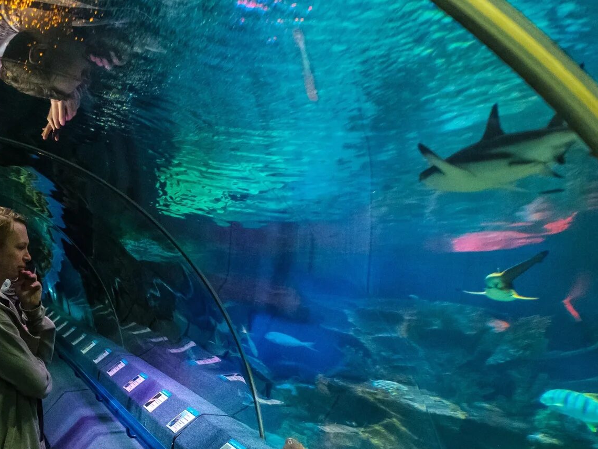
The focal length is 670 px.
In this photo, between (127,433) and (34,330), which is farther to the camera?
(127,433)

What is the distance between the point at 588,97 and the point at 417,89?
56.8 inches

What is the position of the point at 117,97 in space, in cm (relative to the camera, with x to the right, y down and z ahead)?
(-113, -79, 404)

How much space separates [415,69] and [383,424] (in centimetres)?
188

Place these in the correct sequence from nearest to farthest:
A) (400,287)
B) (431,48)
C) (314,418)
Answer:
(431,48), (400,287), (314,418)

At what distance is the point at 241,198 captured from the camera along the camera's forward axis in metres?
4.10

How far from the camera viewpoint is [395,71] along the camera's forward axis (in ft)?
9.43

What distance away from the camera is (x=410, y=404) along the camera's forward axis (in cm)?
353

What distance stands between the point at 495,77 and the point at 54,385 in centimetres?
533

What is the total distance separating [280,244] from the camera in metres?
3.97

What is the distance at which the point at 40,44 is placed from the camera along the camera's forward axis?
3.51m

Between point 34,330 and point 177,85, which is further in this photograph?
point 177,85

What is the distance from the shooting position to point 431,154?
116 inches

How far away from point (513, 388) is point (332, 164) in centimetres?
138

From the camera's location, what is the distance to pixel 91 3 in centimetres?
302

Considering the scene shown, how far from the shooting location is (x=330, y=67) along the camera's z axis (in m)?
2.94

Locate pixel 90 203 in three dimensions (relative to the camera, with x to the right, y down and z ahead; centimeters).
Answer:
(-210, -21, 653)

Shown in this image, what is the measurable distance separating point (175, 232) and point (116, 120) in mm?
1153

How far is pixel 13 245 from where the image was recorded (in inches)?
99.6

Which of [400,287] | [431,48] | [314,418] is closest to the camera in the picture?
[431,48]

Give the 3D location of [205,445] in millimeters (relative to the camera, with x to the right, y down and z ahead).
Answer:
(-500, 1168, 3544)

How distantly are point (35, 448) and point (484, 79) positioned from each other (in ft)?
7.50
